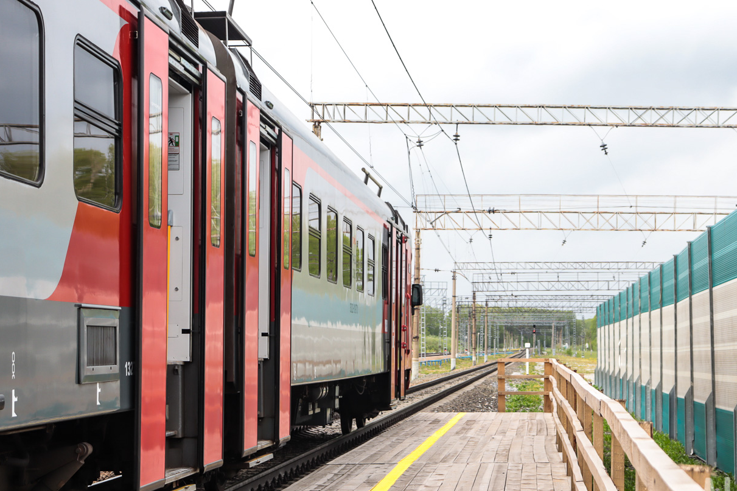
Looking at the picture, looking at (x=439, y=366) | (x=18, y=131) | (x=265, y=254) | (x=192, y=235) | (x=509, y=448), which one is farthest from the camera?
(x=439, y=366)

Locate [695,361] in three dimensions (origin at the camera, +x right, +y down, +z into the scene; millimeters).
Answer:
(4812, 1699, 12883)

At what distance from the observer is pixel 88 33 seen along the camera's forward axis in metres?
5.14

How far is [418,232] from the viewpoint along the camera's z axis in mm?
38530

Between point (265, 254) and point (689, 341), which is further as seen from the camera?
point (689, 341)

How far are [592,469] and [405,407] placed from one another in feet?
54.1

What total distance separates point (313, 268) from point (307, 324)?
2.44 ft

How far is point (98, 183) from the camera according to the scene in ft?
17.0

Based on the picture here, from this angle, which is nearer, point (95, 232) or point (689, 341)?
point (95, 232)

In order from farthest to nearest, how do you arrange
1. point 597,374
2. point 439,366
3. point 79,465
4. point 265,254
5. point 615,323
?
point 439,366 > point 597,374 > point 615,323 > point 265,254 > point 79,465

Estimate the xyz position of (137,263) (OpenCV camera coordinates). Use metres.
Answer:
(-1.44, 0.11, 5.57)

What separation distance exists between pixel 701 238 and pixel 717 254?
1381 mm

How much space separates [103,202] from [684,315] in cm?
1119

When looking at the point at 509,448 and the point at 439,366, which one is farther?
the point at 439,366

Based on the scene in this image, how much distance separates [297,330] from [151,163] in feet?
13.4

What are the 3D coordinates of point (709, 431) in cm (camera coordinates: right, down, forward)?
(451, 246, 1157)

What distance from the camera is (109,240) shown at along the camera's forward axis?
17.2ft

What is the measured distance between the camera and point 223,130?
7.34 metres

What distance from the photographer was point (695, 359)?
1293 cm

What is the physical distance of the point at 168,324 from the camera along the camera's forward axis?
6646mm

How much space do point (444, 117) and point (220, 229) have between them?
70.0 ft

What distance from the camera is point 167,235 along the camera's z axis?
610 centimetres

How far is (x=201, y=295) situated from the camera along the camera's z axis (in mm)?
6799
